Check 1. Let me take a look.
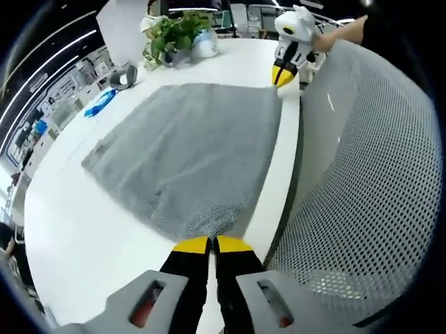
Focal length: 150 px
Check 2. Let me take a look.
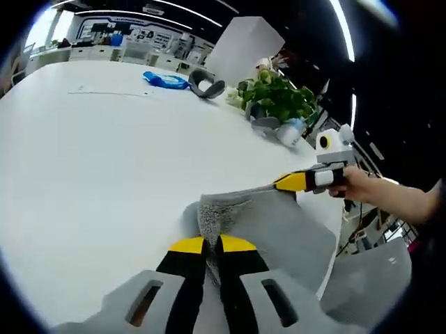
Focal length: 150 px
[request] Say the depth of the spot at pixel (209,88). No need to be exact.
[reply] ~49 centimetres
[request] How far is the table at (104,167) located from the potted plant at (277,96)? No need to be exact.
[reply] ~63 centimetres
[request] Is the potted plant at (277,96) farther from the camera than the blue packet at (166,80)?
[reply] yes
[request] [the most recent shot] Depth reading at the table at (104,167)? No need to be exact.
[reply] ~14 centimetres
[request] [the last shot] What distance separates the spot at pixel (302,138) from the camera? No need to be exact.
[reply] ~132 centimetres
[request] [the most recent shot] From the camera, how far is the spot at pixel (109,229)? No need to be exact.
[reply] ~10 centimetres
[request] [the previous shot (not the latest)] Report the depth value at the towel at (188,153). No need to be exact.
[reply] ~21 centimetres
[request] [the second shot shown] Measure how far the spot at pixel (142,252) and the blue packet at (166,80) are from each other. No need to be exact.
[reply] ~54 centimetres
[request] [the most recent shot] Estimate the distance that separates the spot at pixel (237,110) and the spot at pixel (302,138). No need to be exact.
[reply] ~103 centimetres
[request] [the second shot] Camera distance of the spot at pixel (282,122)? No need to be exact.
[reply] ~54 centimetres
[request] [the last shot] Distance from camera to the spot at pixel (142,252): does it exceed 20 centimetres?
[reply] no
